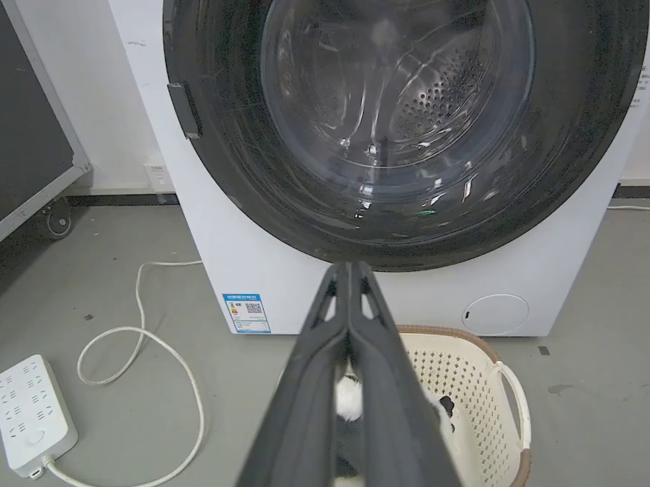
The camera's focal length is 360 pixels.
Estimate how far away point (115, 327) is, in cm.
78.2
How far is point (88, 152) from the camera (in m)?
1.093
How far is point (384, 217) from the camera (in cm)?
48.4
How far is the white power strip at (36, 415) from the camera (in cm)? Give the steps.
Actual size ≈ 10.8 cm
Edges: (1, 430), (65, 404)
Size in the image = √((65 − 1)² + (430 − 404)²) = 69 px
Distance from the camera = focal length × actual size ÷ size in the image = 360 × 10.8 ÷ 69 = 56.3 cm
